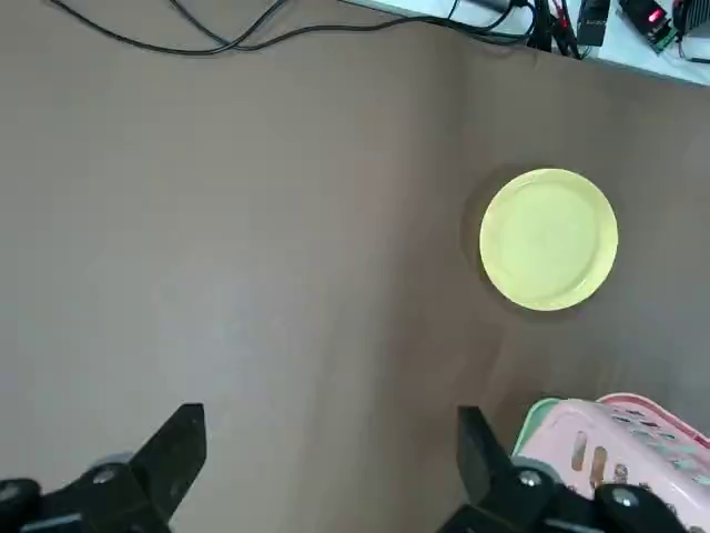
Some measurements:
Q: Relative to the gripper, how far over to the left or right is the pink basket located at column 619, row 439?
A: right 24.4 centimetres
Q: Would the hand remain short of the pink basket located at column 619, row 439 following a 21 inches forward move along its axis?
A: no
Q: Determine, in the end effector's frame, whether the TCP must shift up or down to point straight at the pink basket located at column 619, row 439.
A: down
